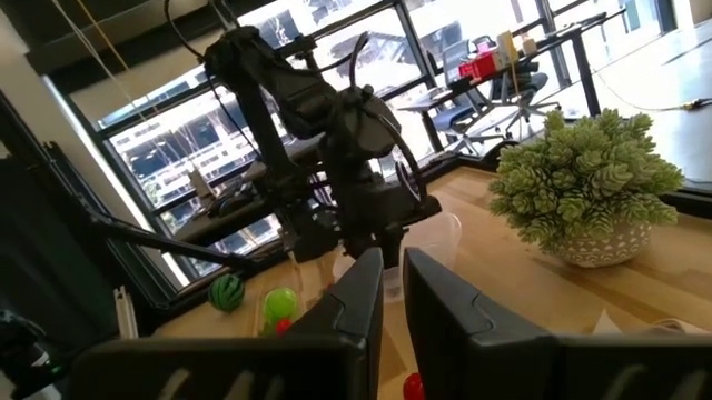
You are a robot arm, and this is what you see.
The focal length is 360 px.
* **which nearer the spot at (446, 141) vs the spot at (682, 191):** the spot at (682, 191)
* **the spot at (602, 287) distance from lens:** 0.3 m
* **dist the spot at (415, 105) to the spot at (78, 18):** 2.8 m
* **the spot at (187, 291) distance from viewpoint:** 0.8 m
